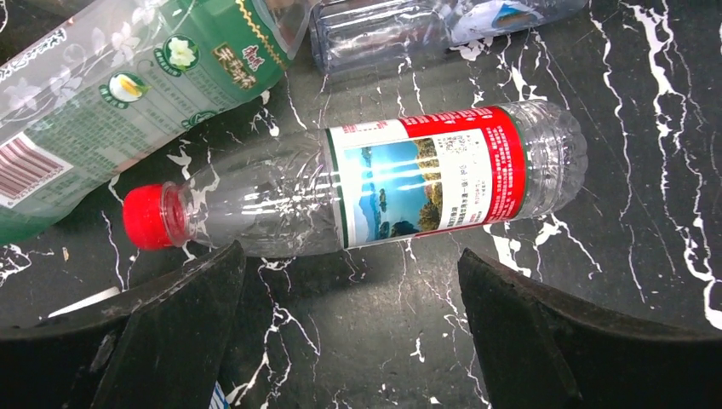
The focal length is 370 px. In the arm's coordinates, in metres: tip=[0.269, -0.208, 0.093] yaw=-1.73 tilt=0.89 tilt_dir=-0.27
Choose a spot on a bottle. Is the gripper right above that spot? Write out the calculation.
Bottle: at (397, 179)
Spot straight below the gripper: (343, 248)
Offset right in the image ≈ 0.022 m
Offset up in the image ≈ 0.032 m
Image right, in the arm's axes = (cos(yaw), sin(yaw)) = (cos(-1.73), sin(-1.73)) = (-0.159, -0.987)
Image up, in the arm's axes = (-sin(yaw), cos(yaw)) = (0.987, -0.159)
Move = offset right · image right + offset up · image up = 0.022 · (-0.159, -0.987) + 0.032 · (0.987, -0.159) = (0.028, -0.027) m
Goal = tip + move = (0.269, -0.208) + (0.028, -0.027) = (0.297, -0.235) m
Distance to move = √(0.028² + (-0.027)²) = 0.039 m
Lined up (within 0.02 m)? 0.039 ≥ 0.02, so no
